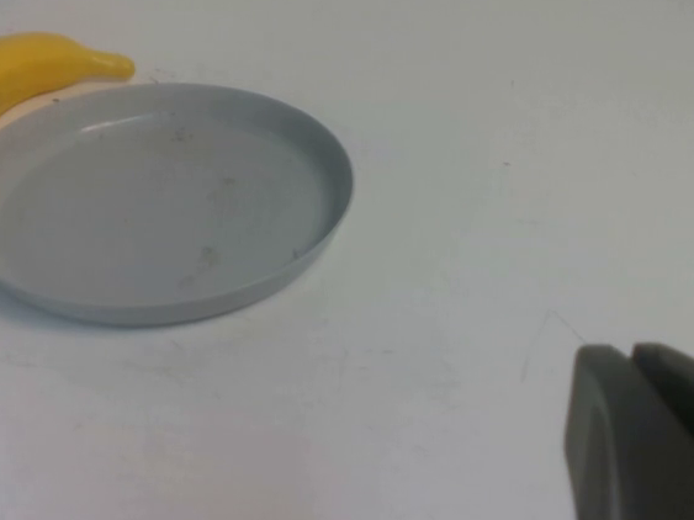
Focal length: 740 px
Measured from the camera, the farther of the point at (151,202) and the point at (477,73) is the point at (477,73).
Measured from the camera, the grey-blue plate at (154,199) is 361 millimetres away.
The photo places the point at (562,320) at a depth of 323 millimetres.
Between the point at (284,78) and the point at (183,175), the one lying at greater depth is the point at (284,78).
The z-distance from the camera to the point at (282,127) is 412 millimetres.
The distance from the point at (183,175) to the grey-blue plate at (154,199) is 24 millimetres.
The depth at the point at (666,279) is 350 millimetres.
